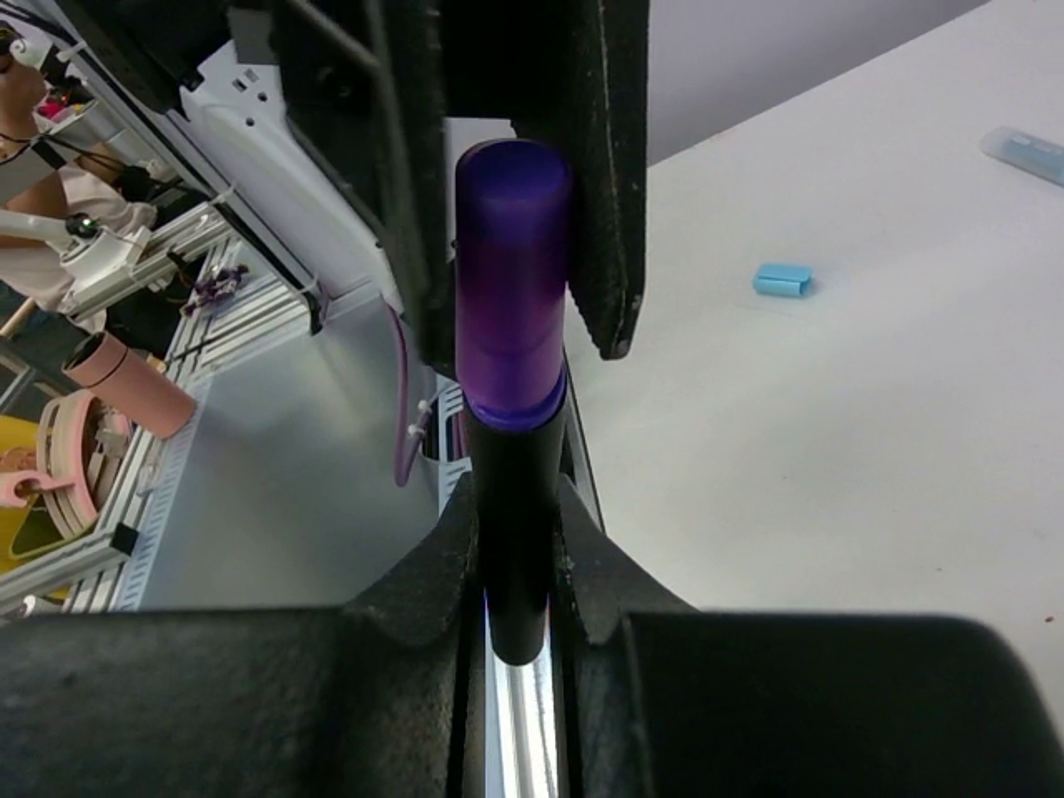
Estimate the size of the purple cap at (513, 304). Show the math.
Real size ≈ 4.0 cm
Endpoints: (513, 140), (513, 429)
Size in pixels = 429 − 140 = 289 px
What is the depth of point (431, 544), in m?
0.103
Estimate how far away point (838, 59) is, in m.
0.686
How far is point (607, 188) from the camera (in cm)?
8.1
